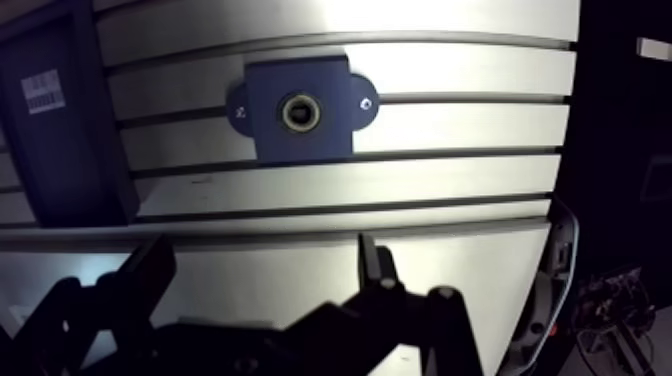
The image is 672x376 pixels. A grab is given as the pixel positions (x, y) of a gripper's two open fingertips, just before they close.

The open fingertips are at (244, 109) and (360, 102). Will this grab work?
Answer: Yes

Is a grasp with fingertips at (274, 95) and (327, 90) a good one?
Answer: No

